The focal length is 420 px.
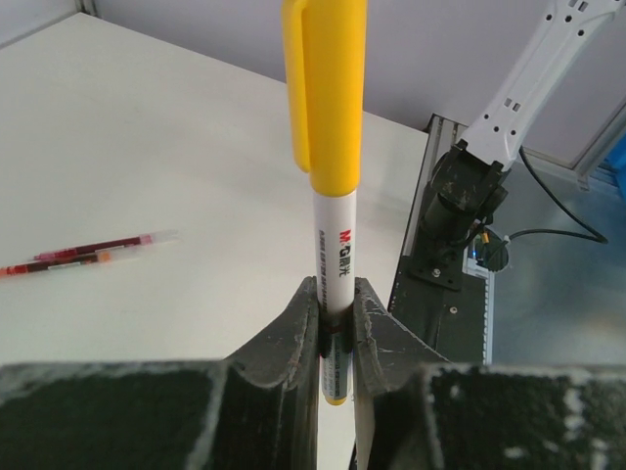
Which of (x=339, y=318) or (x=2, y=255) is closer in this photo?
(x=339, y=318)

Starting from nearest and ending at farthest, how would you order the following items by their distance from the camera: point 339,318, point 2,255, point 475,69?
1. point 339,318
2. point 2,255
3. point 475,69

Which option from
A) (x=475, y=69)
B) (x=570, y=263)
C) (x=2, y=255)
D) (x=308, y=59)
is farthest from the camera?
(x=475, y=69)

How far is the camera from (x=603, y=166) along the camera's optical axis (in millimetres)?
794

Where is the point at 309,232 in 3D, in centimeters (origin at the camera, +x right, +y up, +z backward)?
(-0.3, 0.3, -56.1)

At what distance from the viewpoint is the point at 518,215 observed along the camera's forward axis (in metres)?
0.66

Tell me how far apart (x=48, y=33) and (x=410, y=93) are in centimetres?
65.7

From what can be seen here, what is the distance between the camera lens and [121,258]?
0.49 meters

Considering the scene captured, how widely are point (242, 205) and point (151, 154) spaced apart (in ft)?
0.51

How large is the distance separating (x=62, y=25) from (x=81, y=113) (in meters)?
0.28

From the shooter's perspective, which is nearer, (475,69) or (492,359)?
(492,359)

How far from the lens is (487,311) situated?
0.52 metres

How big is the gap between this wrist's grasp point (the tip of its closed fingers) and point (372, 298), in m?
0.03

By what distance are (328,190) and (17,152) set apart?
626mm

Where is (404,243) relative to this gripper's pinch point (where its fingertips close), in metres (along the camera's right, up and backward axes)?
(0.120, 0.007, -0.432)

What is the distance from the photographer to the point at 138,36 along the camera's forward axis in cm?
81.5

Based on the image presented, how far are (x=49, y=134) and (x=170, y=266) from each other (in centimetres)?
28.7

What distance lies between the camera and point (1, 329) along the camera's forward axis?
16.39 inches

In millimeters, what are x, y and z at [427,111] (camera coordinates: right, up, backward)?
(226, 242, -808)

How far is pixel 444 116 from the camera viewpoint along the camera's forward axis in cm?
80.5

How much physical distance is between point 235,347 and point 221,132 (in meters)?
0.36

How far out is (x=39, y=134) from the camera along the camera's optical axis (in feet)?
1.96

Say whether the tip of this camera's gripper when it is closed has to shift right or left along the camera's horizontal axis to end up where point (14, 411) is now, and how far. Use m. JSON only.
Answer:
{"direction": "left", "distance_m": 0.032}

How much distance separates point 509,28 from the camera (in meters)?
0.66

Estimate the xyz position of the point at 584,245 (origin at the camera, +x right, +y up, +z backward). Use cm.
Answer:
(43.4, -1.6, -63.9)

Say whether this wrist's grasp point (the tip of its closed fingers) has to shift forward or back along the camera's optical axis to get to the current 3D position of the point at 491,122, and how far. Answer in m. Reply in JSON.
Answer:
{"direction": "forward", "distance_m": 0.300}

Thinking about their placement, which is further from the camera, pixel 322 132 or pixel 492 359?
pixel 492 359
